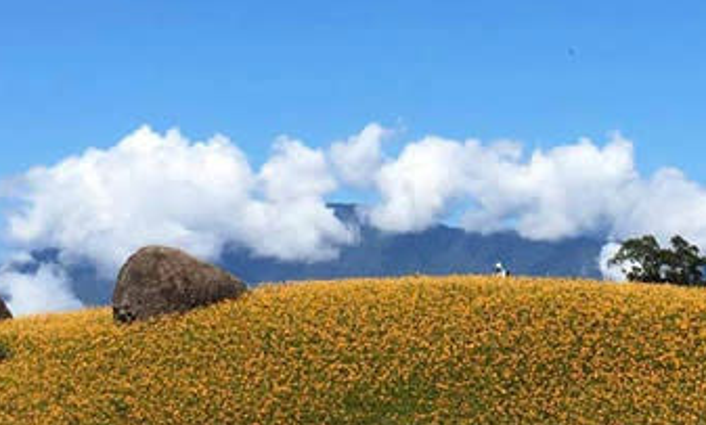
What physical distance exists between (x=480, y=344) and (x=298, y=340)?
8.68 m

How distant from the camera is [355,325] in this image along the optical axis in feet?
181

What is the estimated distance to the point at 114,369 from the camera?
53.3m

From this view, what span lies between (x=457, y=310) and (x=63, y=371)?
19.2 metres

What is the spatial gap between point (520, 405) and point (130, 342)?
65.0 feet

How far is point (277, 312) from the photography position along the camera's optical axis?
189ft

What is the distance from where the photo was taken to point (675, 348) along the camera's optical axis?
52.4 m

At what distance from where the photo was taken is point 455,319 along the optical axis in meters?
55.1

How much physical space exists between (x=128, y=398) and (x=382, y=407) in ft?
36.9

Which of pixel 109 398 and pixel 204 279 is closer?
pixel 109 398

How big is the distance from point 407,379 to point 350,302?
8.75 meters

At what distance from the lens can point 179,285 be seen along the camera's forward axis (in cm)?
5988

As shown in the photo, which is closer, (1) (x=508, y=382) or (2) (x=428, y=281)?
(1) (x=508, y=382)

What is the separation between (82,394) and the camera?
2000 inches

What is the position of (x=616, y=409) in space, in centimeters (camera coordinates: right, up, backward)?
(1096, -815, -4791)

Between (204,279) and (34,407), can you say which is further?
(204,279)

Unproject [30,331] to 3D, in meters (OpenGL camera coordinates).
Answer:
(-17.56, -6.49, -61.01)

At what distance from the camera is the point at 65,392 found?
51.2 metres

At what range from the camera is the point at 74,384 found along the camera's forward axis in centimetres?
5198

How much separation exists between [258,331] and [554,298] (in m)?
14.9

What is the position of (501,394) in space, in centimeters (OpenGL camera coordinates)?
(635, -778, -4916)
